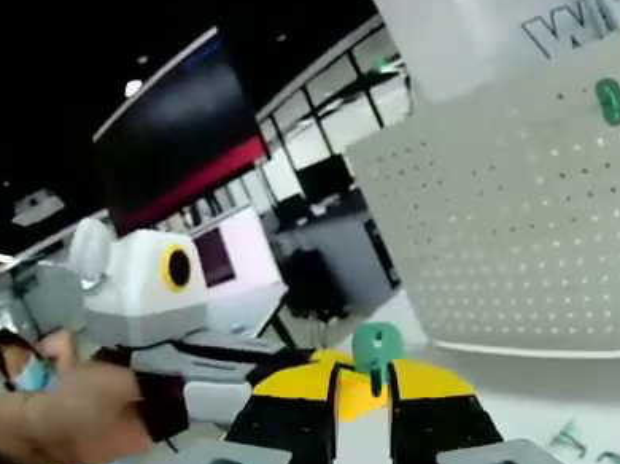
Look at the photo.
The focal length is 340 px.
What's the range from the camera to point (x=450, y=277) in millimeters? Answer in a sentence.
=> The depth at point (x=450, y=277) is 448 millimeters.
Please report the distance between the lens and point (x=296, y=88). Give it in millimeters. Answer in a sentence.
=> Point (x=296, y=88) is at a depth of 4607 millimeters.
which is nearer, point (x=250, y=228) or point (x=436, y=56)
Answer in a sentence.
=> Looking at point (x=250, y=228) and point (x=436, y=56), what sits nearer the lens is point (x=250, y=228).
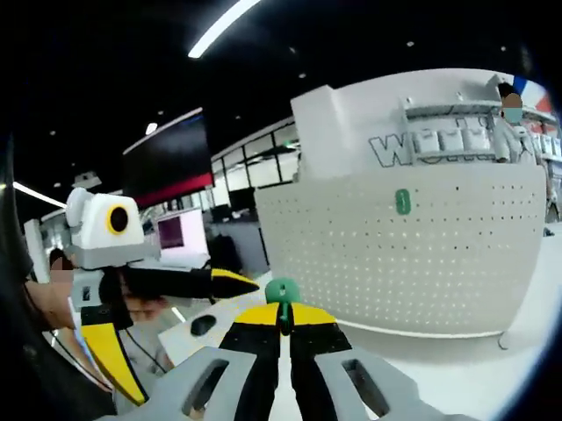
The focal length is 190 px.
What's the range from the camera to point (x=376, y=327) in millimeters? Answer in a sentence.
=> The depth at point (x=376, y=327) is 358 millimeters.
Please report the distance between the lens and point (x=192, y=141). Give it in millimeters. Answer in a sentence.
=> Point (x=192, y=141) is at a depth of 636 millimeters.
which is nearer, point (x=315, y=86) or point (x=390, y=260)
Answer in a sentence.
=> Looking at point (x=315, y=86) and point (x=390, y=260), what sits nearer the lens is point (x=390, y=260).
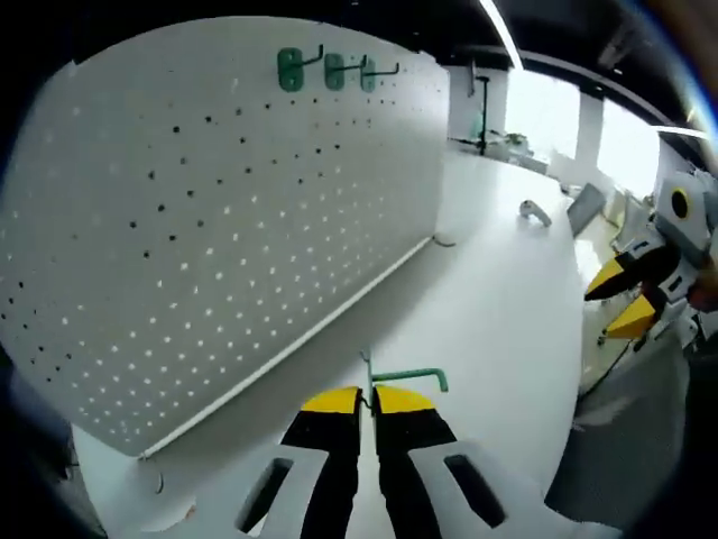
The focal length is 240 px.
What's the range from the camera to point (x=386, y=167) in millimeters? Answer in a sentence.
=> The depth at point (x=386, y=167) is 302 millimeters.
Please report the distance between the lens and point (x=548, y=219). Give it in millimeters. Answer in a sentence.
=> Point (x=548, y=219) is at a depth of 582 millimeters.
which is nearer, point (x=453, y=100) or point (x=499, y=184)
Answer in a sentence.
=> Looking at point (x=453, y=100) and point (x=499, y=184), what sits nearer the lens is point (x=499, y=184).
